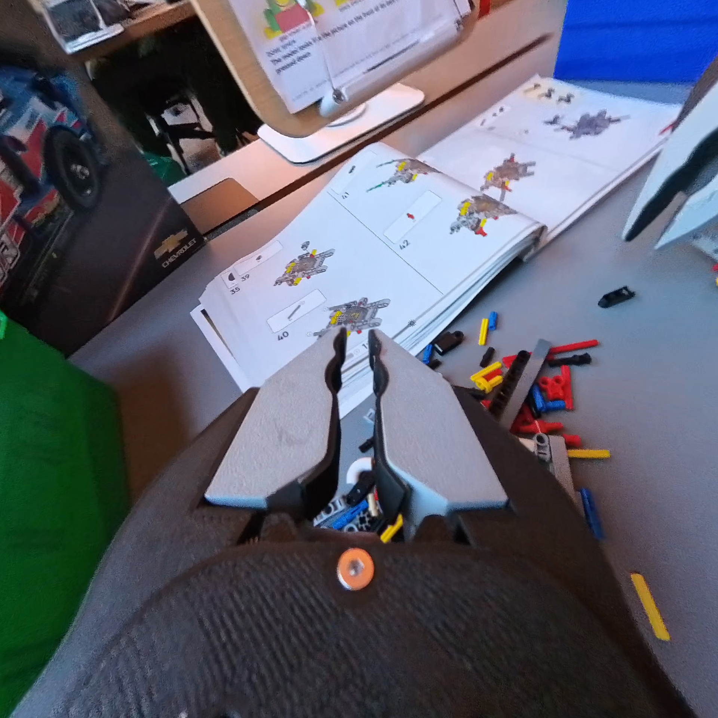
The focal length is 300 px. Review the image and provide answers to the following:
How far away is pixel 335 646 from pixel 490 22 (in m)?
0.850

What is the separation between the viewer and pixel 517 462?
0.237 feet

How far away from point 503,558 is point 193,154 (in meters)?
2.681

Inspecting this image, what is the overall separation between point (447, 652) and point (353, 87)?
42.3 centimetres

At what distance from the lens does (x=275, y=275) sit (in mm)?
300

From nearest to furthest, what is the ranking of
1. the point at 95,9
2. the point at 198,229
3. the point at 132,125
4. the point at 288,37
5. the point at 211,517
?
the point at 211,517, the point at 288,37, the point at 198,229, the point at 95,9, the point at 132,125

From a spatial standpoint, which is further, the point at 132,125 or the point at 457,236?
the point at 132,125

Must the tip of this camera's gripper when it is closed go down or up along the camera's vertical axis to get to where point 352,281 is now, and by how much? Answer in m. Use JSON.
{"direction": "up", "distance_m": 0.054}

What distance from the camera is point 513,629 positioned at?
4.3 cm

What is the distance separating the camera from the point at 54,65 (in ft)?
0.698

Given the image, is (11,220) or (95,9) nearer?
(11,220)

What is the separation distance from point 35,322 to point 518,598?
0.385m

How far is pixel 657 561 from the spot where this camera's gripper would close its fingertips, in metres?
0.186

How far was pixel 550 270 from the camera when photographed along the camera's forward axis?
0.246m

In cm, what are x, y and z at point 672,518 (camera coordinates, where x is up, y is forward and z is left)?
(-8.2, 15.5, -16.1)

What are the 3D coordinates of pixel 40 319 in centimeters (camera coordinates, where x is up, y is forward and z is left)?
(3.5, 26.7, 28.2)

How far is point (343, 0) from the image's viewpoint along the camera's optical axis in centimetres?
30.3

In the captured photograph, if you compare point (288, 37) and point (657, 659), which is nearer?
point (657, 659)

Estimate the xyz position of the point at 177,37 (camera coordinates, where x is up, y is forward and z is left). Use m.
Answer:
(1.271, 1.190, 0.716)

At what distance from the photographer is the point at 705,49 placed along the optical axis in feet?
1.033

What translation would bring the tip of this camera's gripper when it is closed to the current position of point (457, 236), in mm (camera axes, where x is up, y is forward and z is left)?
(84, 93, -81)

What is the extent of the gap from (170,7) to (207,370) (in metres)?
1.496

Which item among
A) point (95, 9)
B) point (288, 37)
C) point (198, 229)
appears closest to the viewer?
point (288, 37)

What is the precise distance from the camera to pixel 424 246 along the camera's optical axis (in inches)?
9.98

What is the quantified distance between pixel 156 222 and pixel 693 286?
1.514 ft

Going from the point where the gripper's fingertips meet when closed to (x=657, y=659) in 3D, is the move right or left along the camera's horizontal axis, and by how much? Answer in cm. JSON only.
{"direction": "right", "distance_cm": 13.1}

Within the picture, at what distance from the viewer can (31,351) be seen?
0.191 m
